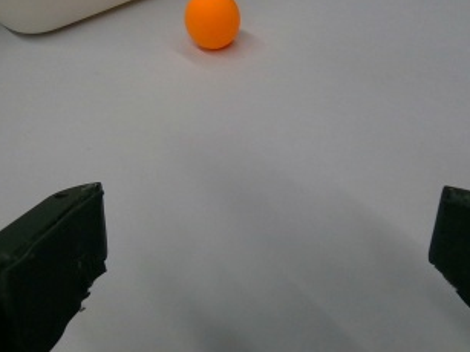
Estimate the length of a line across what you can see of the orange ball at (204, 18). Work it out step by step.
Actual span ≈ 3.7 cm
Endpoints: (186, 18), (239, 18)
Apparent span = 239 - 186 = 53 px
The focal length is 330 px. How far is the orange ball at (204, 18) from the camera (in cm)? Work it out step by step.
Distance from the camera = focal length * actual span / apparent span = 330 * 3.7 / 53 = 23.0 cm
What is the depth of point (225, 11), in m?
0.227
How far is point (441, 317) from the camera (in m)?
0.123
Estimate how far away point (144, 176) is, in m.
0.172
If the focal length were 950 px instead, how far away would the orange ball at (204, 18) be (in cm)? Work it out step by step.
Distance from the camera = focal length * actual span / apparent span = 950 * 3.7 / 53 = 66.3 cm
